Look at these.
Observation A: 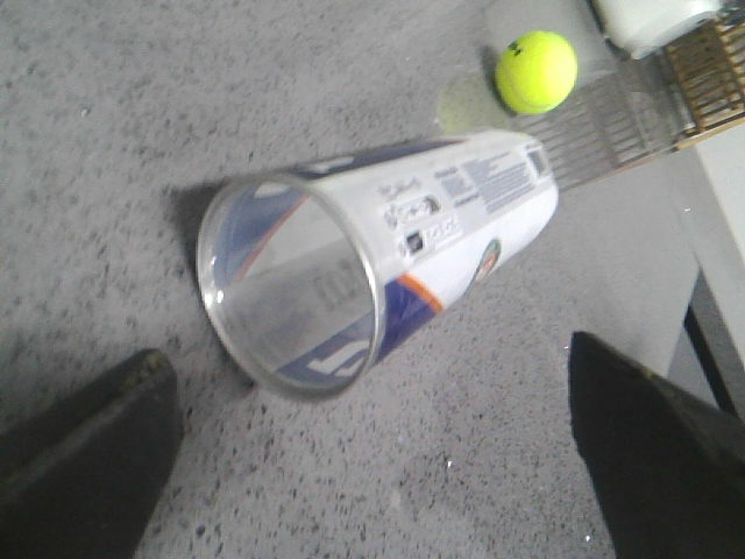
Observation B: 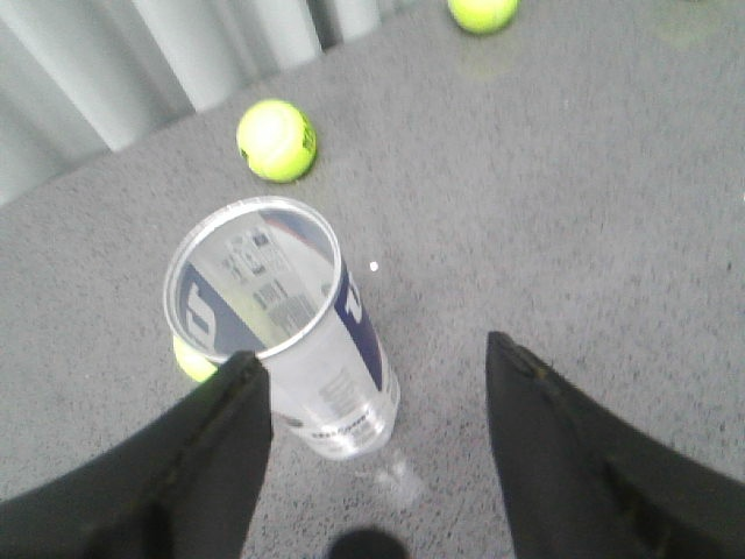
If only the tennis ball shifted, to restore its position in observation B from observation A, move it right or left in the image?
Left

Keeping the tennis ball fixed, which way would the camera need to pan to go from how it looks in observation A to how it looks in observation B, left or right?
Right

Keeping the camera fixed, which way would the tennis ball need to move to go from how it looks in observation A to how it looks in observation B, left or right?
Left

